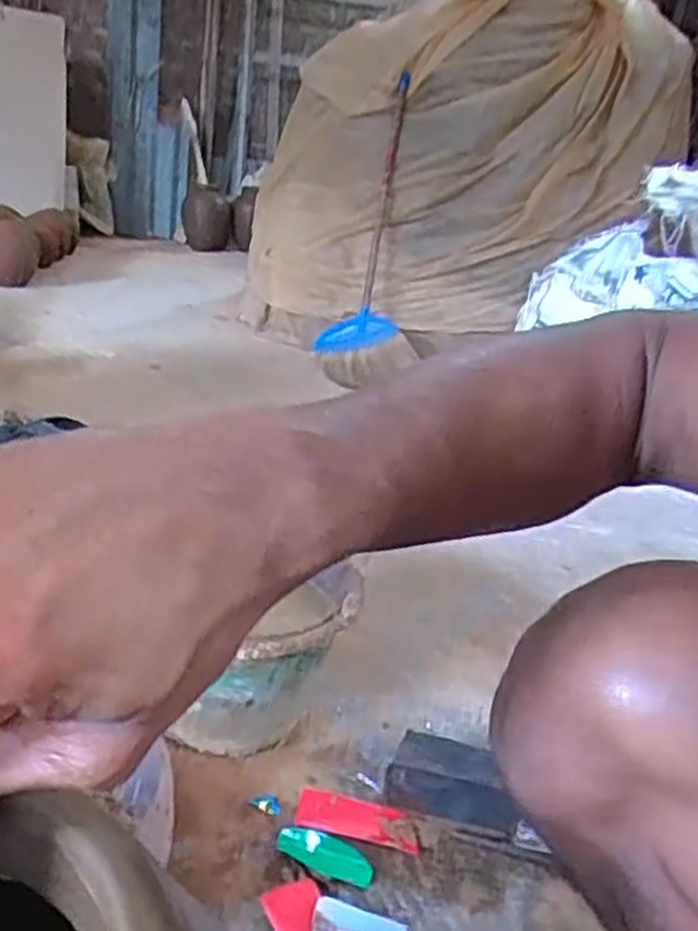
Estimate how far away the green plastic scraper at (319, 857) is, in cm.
74.5
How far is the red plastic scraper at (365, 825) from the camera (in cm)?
78.7
